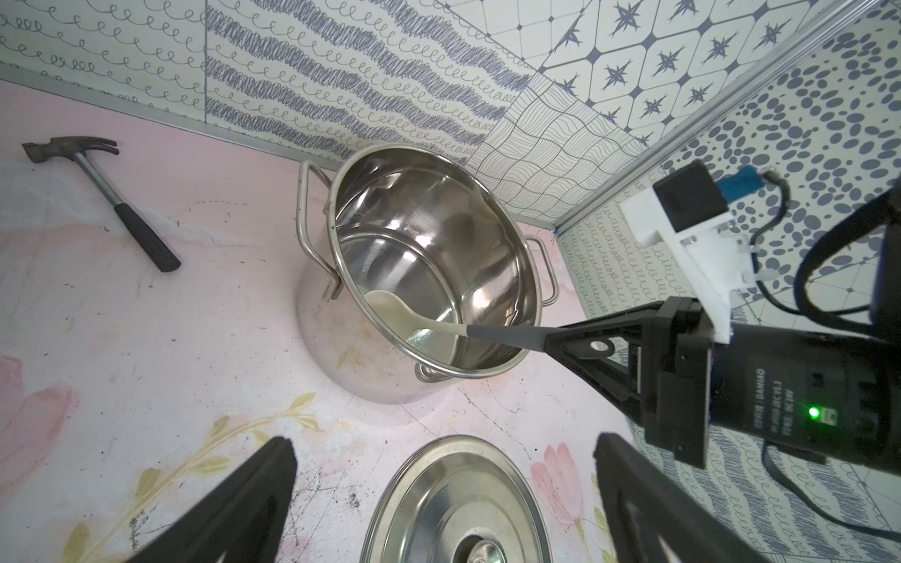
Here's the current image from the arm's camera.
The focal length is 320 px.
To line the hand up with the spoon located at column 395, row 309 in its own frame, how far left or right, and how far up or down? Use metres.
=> left: 0.071 m; down: 0.163 m
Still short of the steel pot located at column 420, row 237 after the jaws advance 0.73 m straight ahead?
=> no
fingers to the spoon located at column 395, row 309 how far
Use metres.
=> 0.373 m
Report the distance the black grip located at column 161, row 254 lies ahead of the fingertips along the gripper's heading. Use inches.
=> 9.3 in
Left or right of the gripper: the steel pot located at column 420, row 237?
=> left
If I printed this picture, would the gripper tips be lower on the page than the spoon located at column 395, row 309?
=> yes
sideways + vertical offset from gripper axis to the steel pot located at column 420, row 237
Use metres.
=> left: 0.038 m; down: 0.093 m
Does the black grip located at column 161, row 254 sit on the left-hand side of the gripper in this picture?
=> yes
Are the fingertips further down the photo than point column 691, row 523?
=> no
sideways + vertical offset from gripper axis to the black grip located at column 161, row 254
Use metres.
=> left: 0.293 m; down: 0.043 m
